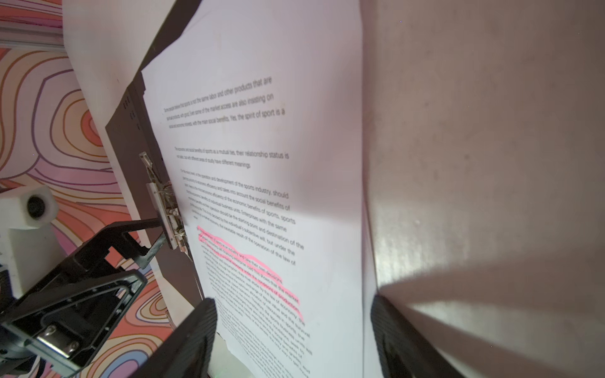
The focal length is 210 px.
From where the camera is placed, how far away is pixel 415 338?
0.220 ft

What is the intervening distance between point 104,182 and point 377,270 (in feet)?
2.37

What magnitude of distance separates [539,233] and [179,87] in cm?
19.9

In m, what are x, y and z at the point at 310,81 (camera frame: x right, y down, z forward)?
(0.008, -0.040, 0.085)

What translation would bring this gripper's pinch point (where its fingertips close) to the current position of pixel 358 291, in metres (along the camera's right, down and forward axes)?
(0.034, -0.004, 0.008)

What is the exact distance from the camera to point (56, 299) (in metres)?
0.16

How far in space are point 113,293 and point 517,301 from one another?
0.898 feet

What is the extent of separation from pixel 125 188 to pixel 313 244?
53.5 centimetres

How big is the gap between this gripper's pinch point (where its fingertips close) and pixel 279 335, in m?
0.10

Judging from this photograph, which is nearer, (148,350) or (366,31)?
(366,31)

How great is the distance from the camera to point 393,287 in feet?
0.29

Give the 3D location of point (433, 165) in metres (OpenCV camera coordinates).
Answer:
(0.045, -0.007, 0.066)

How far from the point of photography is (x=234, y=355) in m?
0.28

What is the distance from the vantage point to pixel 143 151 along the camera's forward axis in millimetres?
282

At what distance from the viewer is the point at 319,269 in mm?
117

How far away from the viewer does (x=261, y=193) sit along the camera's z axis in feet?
0.43

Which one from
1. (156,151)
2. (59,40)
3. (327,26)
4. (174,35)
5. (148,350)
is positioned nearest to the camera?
(327,26)

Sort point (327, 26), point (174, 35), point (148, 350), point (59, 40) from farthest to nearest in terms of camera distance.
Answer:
point (148, 350)
point (59, 40)
point (174, 35)
point (327, 26)

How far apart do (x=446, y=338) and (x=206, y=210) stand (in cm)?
18.3

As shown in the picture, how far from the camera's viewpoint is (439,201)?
0.07 m

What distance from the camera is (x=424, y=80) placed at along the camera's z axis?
0.201ft

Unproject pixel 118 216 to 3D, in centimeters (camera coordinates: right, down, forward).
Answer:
(-48.4, 7.3, 59.1)

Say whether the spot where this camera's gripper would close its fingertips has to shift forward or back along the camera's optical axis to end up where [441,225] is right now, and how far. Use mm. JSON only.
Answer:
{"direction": "back", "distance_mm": 25}

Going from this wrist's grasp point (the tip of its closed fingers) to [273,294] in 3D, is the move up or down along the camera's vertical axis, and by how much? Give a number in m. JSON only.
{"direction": "down", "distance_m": 0.024}

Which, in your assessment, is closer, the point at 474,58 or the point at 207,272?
the point at 474,58

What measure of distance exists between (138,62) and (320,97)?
209mm

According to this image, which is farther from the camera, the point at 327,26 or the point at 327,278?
the point at 327,278
